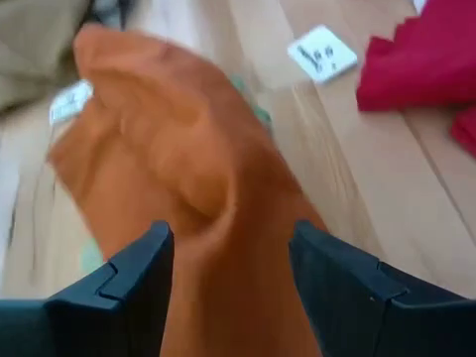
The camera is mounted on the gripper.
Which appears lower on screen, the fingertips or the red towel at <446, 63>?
The fingertips are lower in the image.

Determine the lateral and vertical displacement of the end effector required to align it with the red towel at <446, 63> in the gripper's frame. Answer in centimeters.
The gripper should go 12.2 centimeters right and 5.7 centimeters up.

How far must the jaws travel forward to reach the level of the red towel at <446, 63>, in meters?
That'd be 0.086 meters.

